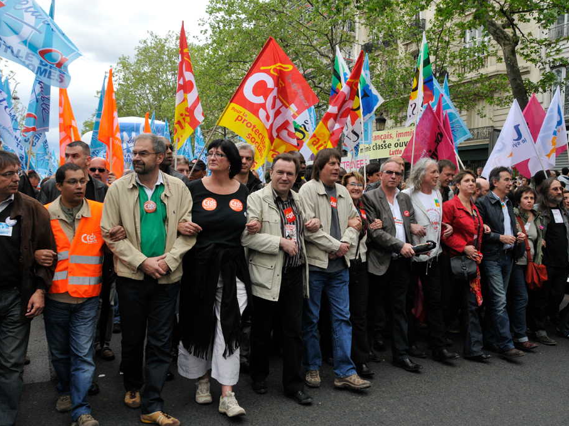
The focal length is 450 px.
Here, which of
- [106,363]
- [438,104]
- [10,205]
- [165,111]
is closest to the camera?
[10,205]

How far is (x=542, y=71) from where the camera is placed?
21.4 metres

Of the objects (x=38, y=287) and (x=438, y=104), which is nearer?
(x=38, y=287)

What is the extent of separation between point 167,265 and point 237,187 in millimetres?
924

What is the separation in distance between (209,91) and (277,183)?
65.3 feet

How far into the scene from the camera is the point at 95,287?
11.9 feet

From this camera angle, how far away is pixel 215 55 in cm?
2203

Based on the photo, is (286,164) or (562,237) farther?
(562,237)

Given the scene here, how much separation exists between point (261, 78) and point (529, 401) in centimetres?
437

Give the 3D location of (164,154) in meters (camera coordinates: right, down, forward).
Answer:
(-0.98, -0.48, 3.74)

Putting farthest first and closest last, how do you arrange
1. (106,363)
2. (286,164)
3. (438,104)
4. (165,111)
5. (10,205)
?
(165,111) > (438,104) > (106,363) > (286,164) > (10,205)

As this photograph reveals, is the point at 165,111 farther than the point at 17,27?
Yes

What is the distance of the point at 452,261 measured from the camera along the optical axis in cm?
507

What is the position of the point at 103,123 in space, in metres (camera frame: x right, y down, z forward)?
(-3.01, -1.49, 7.63)

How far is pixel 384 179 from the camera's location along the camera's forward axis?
4.91m

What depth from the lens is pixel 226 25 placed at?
2190cm

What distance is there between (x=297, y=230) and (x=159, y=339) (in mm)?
1481

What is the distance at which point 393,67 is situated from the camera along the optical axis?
19449mm

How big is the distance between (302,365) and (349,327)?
32.3 inches

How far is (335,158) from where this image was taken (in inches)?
171

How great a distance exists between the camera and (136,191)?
3.61 m

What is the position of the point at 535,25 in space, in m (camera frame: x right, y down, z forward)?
(12.30, -9.18, 21.79)

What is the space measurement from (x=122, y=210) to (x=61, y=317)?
958 mm
